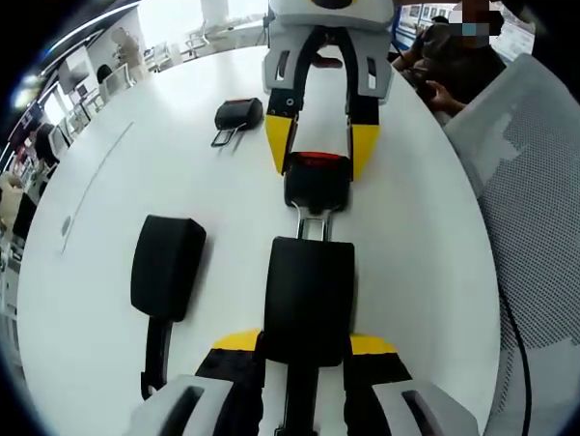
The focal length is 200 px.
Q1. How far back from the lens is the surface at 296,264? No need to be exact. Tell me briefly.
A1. The surface at 296,264 lies at roughly 11 cm from the camera.

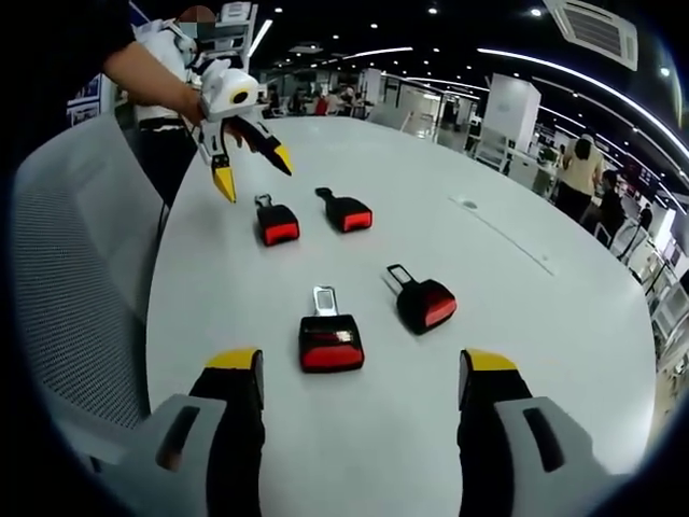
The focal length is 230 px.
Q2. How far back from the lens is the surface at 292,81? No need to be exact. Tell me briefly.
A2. The surface at 292,81 lies at roughly 498 cm from the camera.

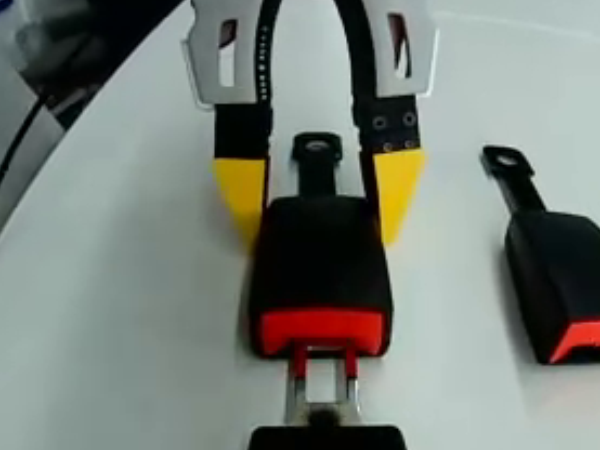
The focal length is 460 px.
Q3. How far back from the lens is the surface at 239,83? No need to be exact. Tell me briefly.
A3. The surface at 239,83 lies at roughly 17 cm from the camera.

